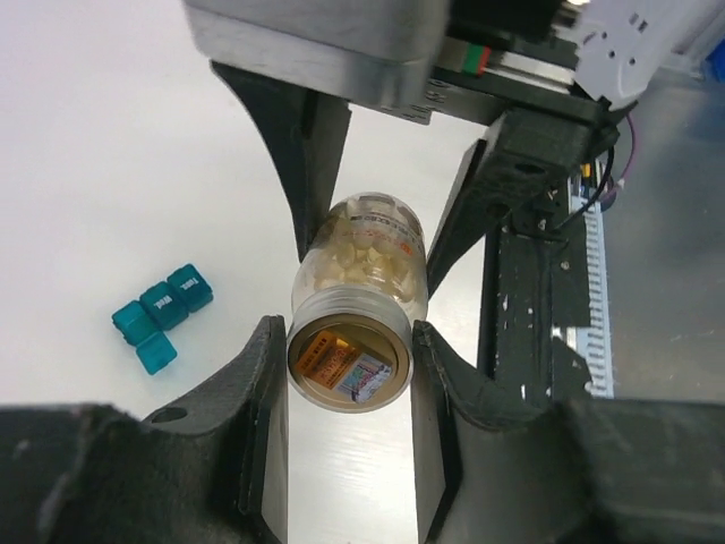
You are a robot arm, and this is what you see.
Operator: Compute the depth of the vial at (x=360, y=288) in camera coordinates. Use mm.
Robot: around 137 mm
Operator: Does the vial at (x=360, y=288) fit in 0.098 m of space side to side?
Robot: yes
